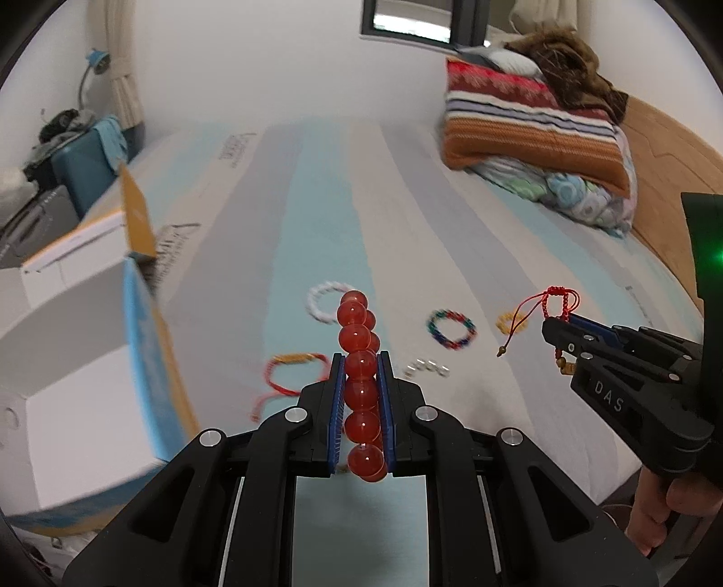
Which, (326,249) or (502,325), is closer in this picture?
(502,325)

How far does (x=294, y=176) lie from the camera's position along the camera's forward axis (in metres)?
0.662

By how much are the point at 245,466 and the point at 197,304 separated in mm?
341

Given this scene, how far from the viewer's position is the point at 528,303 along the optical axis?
1.307ft

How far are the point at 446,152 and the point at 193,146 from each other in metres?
0.896

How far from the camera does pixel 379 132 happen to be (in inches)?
36.55

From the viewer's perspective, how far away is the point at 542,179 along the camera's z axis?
70.5 centimetres

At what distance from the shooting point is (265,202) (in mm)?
559

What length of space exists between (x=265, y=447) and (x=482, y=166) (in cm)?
95.6

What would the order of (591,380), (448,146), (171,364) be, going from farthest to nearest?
(448,146) → (171,364) → (591,380)

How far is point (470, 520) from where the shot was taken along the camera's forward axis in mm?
40

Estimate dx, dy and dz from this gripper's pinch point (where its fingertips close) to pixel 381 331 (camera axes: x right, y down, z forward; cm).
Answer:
(2.8, 0.7, 20.6)

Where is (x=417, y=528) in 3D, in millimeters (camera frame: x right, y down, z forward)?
(54, 212, 186)

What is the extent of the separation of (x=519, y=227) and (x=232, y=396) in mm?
687

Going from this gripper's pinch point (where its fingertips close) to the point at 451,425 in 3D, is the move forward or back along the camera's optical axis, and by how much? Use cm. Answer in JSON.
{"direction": "back", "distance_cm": 5.9}

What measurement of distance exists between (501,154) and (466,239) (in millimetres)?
449

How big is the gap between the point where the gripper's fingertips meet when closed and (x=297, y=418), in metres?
0.059

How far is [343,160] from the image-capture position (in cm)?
75.1

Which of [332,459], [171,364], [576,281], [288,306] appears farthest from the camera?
[576,281]

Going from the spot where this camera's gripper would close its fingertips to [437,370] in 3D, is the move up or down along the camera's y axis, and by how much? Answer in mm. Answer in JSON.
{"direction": "down", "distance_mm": 50}

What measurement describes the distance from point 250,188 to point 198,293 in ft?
1.194

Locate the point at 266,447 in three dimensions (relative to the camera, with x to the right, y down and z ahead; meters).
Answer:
(-0.024, 0.039, 0.062)

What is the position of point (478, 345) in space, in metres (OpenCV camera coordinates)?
(0.154, 0.062, 0.333)

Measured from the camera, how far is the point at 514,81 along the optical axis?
0.612m

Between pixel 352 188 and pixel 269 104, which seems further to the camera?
pixel 269 104

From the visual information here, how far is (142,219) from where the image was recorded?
0.322 meters

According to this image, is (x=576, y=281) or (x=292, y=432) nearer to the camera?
(x=292, y=432)
